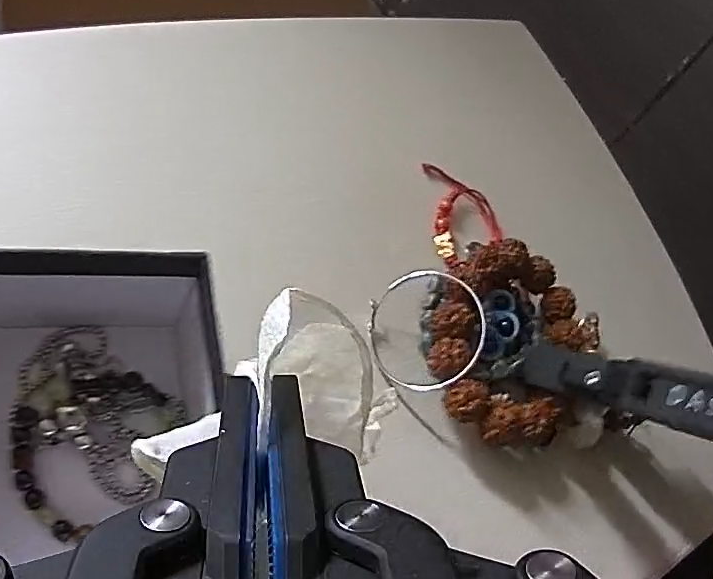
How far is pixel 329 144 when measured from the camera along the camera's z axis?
29.8 centimetres

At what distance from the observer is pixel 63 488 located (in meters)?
0.183

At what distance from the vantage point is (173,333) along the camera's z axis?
0.702 feet

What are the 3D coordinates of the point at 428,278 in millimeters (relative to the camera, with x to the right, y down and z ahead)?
(33, -5, 285)

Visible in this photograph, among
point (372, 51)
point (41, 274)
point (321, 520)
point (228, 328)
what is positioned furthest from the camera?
point (372, 51)

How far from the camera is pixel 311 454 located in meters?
0.102

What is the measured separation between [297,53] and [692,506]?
32.7 cm

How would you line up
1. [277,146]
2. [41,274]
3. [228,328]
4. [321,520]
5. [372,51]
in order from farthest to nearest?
[372,51] → [277,146] → [228,328] → [41,274] → [321,520]

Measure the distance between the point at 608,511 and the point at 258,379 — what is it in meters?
0.216

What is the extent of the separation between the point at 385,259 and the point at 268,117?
0.295 feet

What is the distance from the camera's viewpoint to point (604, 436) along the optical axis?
0.925 ft

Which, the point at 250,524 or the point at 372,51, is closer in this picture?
the point at 250,524

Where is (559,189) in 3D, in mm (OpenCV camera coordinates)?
(120, -56, 346)

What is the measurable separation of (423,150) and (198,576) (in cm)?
27.5

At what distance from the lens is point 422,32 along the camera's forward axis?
0.366 m

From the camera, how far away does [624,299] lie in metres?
0.327

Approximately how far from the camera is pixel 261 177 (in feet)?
0.897

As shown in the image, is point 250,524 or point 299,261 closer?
point 250,524

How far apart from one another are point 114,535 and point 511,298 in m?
0.228

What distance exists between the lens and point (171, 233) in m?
0.245

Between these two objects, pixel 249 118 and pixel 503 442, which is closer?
pixel 503 442

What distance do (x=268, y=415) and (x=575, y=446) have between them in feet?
0.679

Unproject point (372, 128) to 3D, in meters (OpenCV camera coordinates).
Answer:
(0.009, -0.083, 0.313)
